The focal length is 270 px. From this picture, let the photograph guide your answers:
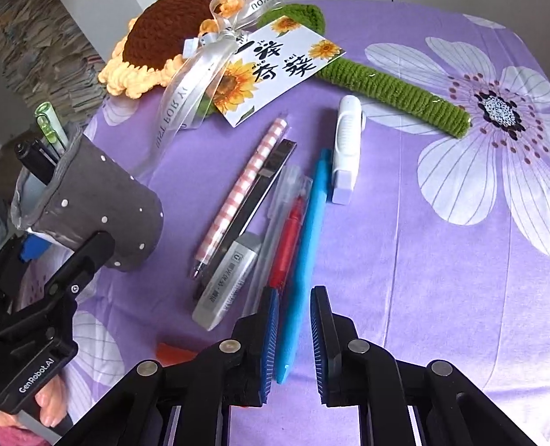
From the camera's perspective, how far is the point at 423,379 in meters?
0.06

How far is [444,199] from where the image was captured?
5.87 inches

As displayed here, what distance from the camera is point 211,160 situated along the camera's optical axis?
0.671 feet

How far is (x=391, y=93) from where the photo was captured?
16.9cm

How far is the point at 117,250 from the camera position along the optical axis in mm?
157

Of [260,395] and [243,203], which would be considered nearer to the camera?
[260,395]

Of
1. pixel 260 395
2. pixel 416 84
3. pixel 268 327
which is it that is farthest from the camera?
pixel 416 84

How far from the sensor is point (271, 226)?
0.17 m

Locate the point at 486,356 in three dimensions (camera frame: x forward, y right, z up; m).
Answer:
(0.106, 0.118, -0.077)

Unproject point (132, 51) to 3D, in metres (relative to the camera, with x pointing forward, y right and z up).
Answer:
(0.231, -0.164, 0.190)

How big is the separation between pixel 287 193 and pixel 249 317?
0.300 feet

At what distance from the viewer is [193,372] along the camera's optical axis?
0.226 ft

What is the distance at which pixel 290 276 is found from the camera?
151 millimetres

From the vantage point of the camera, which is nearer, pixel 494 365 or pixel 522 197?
pixel 494 365

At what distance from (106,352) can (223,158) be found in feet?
0.59

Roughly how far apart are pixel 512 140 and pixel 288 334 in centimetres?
22.2

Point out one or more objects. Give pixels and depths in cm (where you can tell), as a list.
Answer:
- blue pen (307, 239): 14.9 cm
- eraser (227, 284): 15.3 cm
- white correction tape (346, 146): 15.3 cm
- pink striped pen (245, 187): 17.9 cm
- clear pen (274, 221)
- purple flower-print cloth (431, 230): 14.4 cm

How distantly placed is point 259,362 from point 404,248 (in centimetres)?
11.1
